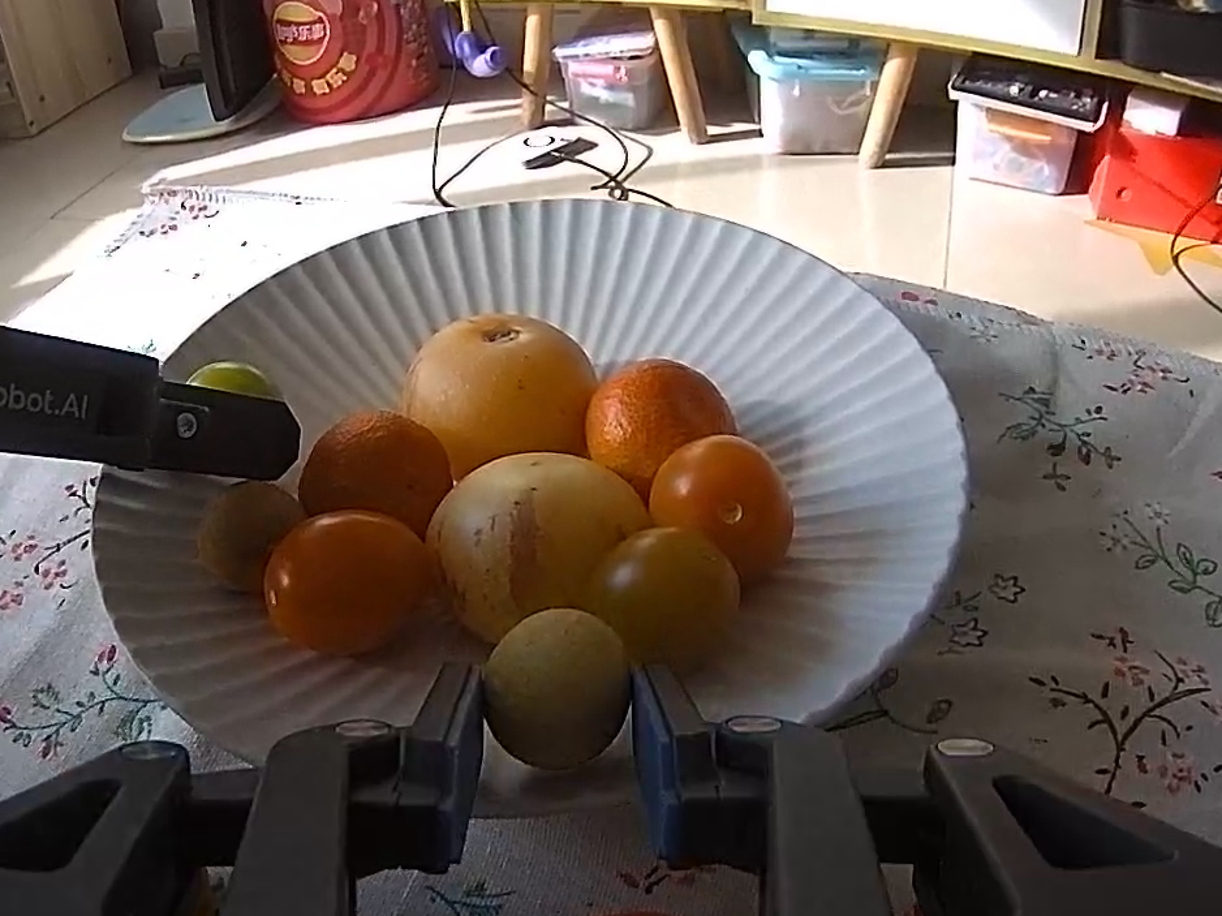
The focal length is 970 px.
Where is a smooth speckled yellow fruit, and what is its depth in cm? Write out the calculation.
Position in the image: (532, 541)
Edges: (443, 577), (631, 490)
Size in the image = sqrt((631 - 443)^2 + (577 - 490)^2) = 207 px
Physical size ≈ 4.3 cm
Depth = focal length * physical size / size in the image = 970 * 4.3 / 207 = 20.1 cm
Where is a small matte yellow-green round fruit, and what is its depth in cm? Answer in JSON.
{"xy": [558, 687], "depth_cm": 12.8}
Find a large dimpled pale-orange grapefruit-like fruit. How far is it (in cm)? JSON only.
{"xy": [502, 391], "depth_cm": 22.9}
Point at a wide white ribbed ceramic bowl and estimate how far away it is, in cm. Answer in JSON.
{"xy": [838, 411], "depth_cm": 23.6}
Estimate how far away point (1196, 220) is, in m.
0.906
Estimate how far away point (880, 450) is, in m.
0.220
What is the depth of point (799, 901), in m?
0.064
